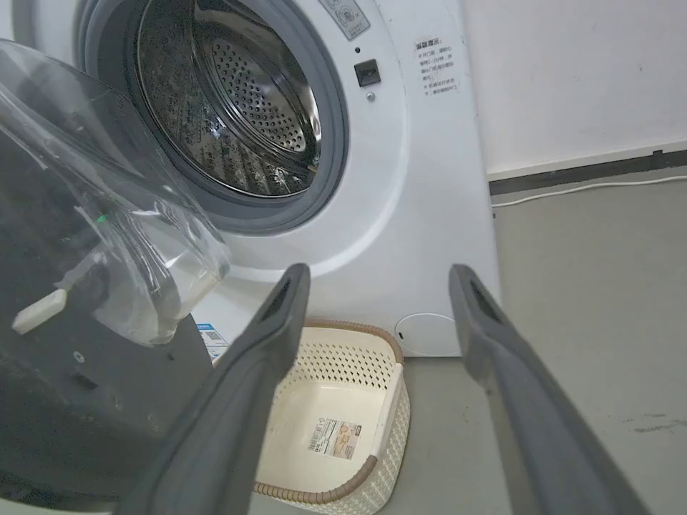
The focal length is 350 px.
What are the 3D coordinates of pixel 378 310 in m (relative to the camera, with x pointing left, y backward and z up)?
(-0.055, -0.547, -0.082)

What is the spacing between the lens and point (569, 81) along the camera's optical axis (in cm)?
72.3

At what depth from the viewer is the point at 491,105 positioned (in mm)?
802

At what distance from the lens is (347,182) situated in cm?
43.5

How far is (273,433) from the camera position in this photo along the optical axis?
0.623 m

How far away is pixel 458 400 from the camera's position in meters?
0.557

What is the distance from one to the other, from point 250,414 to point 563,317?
67.2cm

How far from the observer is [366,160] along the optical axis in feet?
1.335

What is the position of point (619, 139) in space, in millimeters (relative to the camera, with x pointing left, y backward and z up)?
(-650, -767, 279)

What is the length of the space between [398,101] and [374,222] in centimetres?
15.4

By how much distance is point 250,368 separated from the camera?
75mm

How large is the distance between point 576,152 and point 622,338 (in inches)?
19.59

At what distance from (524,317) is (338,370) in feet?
1.169

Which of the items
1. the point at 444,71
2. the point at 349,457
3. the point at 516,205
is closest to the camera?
the point at 444,71

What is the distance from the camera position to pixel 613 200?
0.762m

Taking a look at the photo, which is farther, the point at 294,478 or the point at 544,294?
the point at 544,294

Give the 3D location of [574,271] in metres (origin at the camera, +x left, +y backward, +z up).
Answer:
(-0.457, -0.661, -0.028)

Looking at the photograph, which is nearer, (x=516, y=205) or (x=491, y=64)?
(x=491, y=64)

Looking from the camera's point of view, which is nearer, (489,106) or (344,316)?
(344,316)

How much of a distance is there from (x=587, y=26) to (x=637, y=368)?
2.166 feet

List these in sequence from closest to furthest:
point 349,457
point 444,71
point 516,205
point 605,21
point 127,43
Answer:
point 444,71, point 127,43, point 349,457, point 605,21, point 516,205

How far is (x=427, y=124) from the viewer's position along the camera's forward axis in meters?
0.342

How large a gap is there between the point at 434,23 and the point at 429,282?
30.7 cm
